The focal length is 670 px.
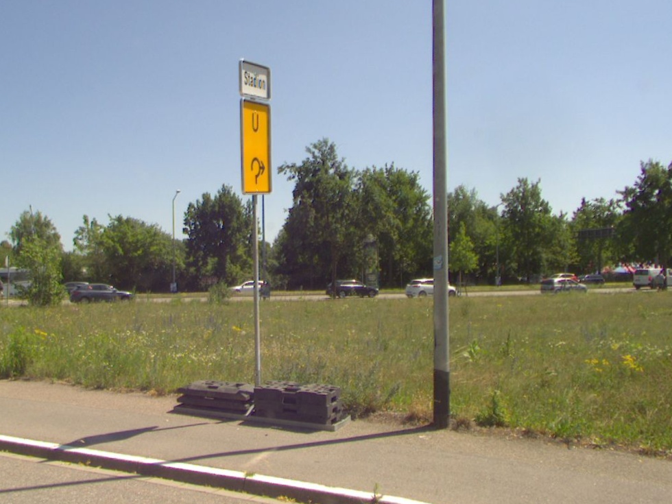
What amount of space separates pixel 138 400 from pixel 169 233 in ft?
225

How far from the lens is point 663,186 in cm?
5870

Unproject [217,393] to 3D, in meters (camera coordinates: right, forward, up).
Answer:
(-1.25, 6.95, -1.43)

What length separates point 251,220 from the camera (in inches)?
2810

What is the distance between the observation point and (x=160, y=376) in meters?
8.20

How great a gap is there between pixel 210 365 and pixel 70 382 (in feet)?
6.81

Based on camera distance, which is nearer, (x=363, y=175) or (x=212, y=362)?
(x=212, y=362)

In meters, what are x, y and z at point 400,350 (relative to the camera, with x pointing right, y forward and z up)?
(1.22, 13.79, -1.89)

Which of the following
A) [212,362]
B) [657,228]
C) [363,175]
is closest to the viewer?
[212,362]

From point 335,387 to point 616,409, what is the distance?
111 inches

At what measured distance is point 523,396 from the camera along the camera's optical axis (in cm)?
736

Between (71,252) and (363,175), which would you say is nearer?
(363,175)

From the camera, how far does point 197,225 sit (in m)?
69.5

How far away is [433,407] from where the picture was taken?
692 centimetres

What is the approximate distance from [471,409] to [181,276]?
230ft

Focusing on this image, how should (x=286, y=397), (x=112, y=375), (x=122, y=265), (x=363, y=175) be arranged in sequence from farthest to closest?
1. (x=122, y=265)
2. (x=363, y=175)
3. (x=112, y=375)
4. (x=286, y=397)

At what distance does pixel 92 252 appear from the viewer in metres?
65.8

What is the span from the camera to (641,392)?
25.2ft

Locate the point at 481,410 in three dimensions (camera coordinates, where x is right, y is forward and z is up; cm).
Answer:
(137, 682, -148)

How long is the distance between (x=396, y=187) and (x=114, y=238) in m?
30.7

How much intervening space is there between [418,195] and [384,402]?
7074 cm

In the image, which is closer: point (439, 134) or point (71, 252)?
point (439, 134)

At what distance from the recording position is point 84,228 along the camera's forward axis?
67458 millimetres
